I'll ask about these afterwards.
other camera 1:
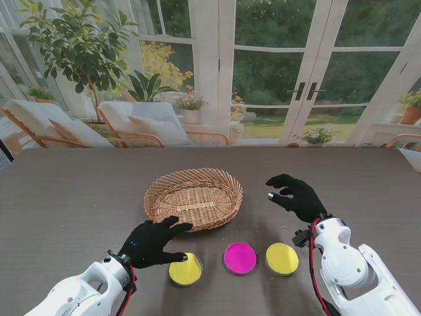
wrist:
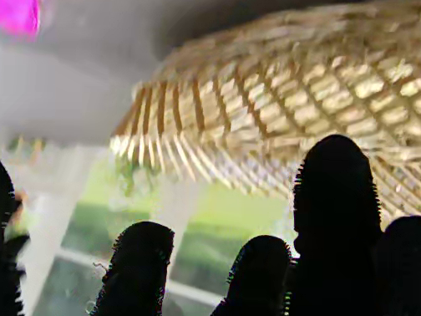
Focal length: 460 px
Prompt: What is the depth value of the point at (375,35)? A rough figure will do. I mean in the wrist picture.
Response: 19 cm from the camera.

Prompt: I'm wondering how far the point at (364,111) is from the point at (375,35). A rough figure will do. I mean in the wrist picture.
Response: About 4 cm.

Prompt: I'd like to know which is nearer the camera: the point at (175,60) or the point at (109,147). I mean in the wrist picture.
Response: That's the point at (175,60).

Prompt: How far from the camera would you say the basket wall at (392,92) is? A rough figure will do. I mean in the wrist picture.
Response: That's 17 cm.

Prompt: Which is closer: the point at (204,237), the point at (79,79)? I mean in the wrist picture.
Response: Should be the point at (79,79).

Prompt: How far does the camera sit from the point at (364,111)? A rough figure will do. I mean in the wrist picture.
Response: Its depth is about 18 cm.

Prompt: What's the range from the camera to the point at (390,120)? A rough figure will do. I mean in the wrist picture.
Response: Close to 17 cm.

